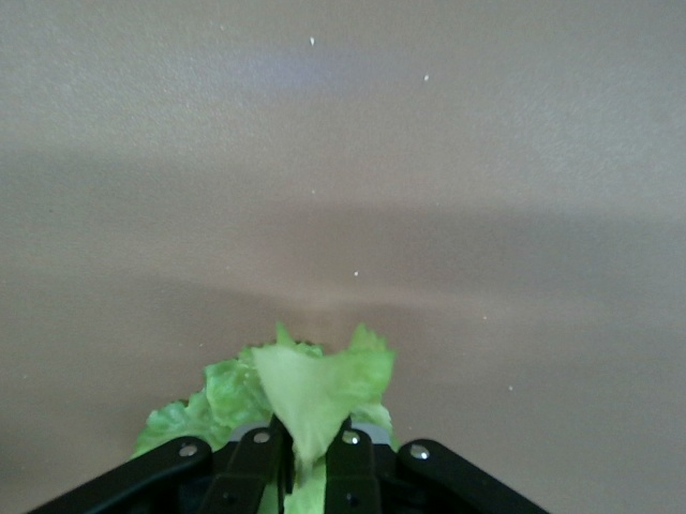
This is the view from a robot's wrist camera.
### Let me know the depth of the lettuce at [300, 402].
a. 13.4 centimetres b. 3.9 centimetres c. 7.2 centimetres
a

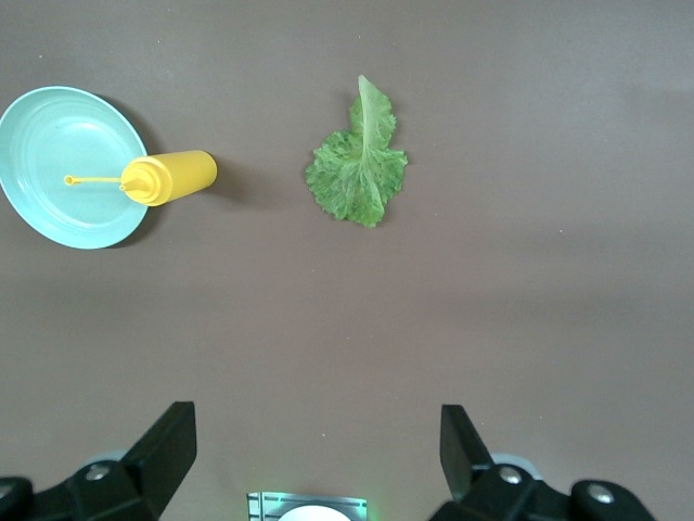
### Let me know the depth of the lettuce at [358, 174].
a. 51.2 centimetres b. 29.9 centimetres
a

